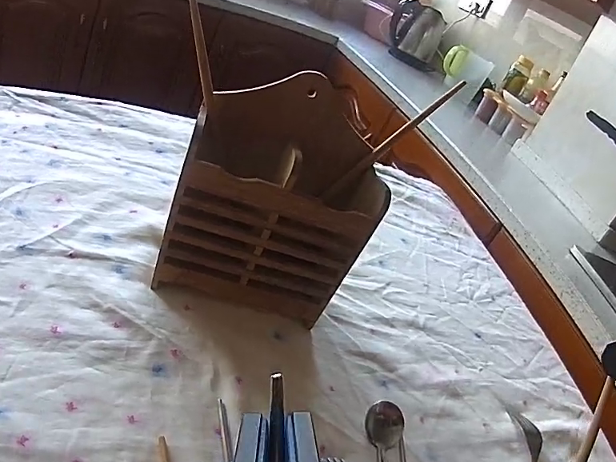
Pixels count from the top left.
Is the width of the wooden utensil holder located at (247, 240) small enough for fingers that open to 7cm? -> no
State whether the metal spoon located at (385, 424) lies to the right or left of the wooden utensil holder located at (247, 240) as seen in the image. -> right
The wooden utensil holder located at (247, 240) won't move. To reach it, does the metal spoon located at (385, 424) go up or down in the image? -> up
